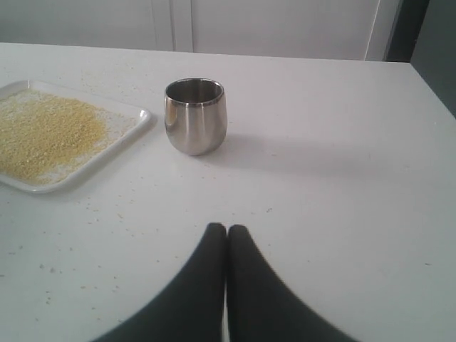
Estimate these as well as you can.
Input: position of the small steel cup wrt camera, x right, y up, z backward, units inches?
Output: [-1.0, 2.1, -16.7]
